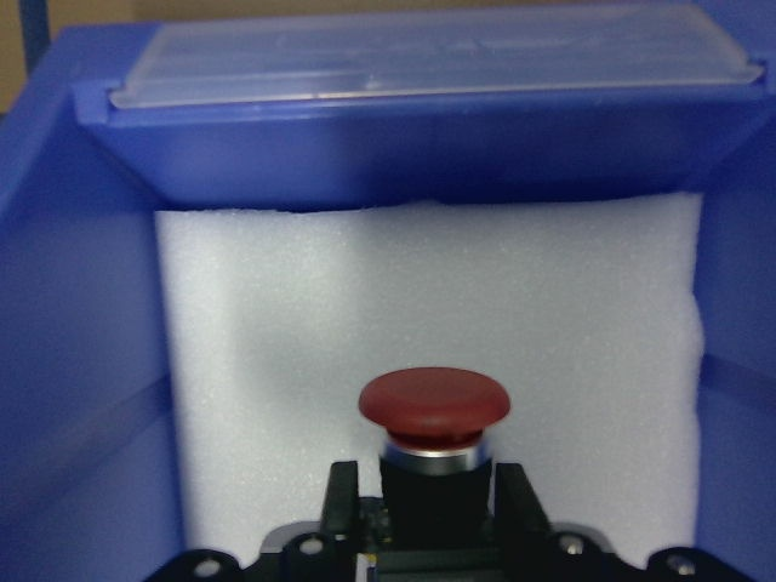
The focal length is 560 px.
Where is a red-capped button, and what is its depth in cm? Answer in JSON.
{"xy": [432, 409], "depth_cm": 14.3}
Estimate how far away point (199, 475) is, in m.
0.18
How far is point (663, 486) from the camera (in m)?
0.19
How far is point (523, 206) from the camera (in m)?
0.18
